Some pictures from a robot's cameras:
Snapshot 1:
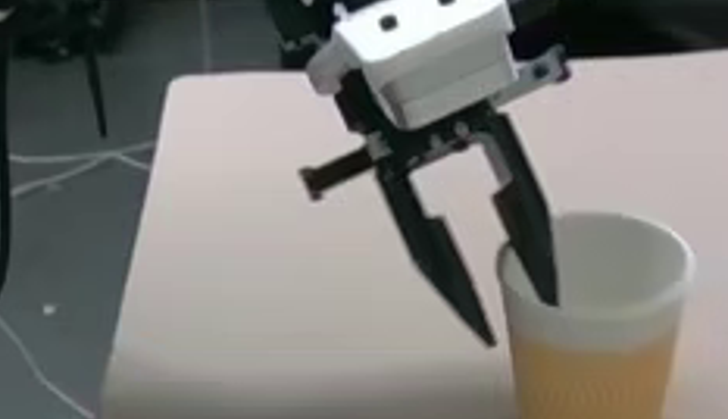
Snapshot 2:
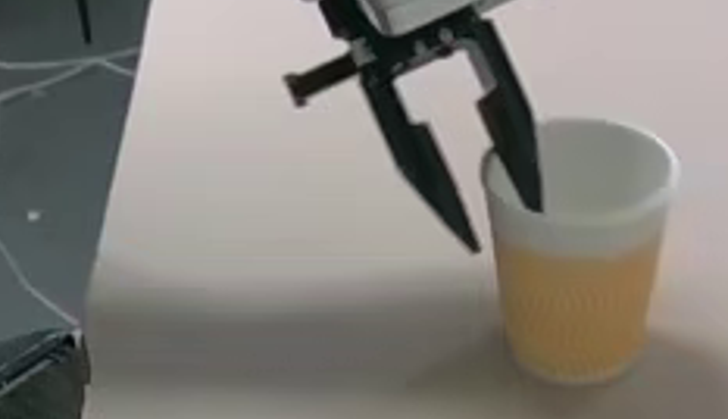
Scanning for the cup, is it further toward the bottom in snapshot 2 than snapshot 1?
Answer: no
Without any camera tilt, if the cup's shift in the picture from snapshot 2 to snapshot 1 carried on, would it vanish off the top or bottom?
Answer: bottom
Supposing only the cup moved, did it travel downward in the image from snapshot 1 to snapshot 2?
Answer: no
